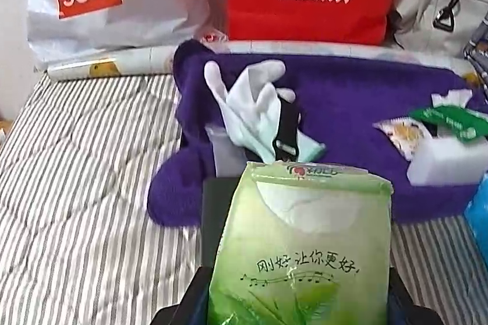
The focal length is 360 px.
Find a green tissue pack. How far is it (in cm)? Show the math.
Position in the image: (303, 281)
Opposite edges: (212, 275), (388, 284)
Size in the image = √((388 - 212)² + (284 - 275)²) = 176 px
Physical size ≈ 5.4 cm
Distance from the camera = focal length · physical size / size in the image = 360 · 5.4 / 176 = 11.0 cm
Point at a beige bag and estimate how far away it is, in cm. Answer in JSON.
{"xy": [442, 7], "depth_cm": 45.6}
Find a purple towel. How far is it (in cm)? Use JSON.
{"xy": [349, 106], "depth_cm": 40.0}
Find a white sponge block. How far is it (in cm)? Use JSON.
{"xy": [448, 159], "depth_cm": 29.8}
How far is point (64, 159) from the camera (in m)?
0.314
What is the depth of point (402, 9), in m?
0.467
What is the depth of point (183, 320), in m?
0.087
